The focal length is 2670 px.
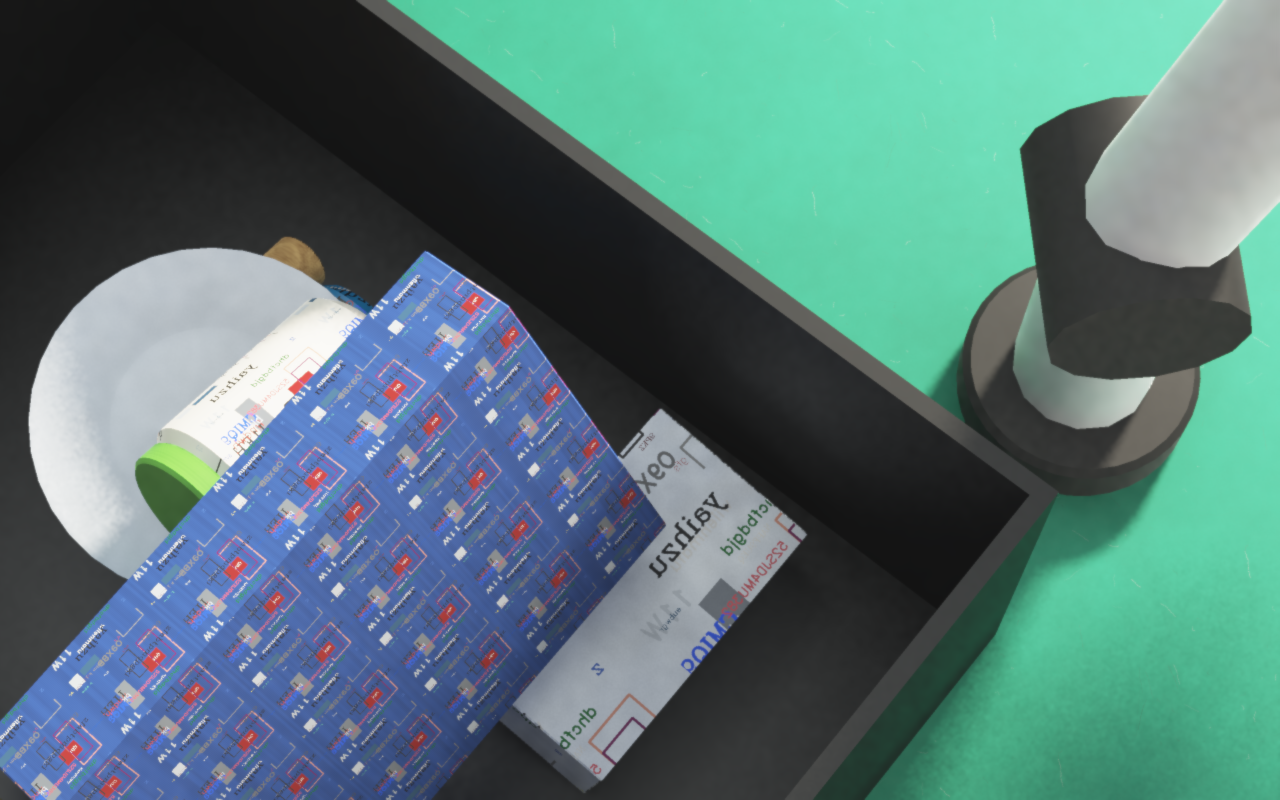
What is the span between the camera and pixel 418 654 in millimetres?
1211

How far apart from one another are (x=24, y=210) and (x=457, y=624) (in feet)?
1.397

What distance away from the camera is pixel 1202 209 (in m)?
1.170

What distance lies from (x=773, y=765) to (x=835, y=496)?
142 mm

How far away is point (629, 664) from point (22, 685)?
1.055 feet

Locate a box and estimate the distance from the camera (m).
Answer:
[655, 606], 1.334 m

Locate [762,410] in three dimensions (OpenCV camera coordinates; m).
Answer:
(0.062, 0.005, 1.348)

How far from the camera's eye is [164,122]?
1.507m

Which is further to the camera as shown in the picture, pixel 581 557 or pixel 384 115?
pixel 384 115

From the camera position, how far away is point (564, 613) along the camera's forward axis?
127.9 centimetres

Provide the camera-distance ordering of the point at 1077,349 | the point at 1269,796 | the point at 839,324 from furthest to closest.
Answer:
the point at 839,324
the point at 1269,796
the point at 1077,349

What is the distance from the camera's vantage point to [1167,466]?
1437 mm

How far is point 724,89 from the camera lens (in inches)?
59.86

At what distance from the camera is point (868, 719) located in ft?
3.797

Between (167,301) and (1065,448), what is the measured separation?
473mm

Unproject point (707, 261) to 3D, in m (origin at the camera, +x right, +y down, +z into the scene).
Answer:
(0.031, -0.065, 1.242)

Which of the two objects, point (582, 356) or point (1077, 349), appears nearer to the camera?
point (1077, 349)

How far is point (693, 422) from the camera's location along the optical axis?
56.54 inches
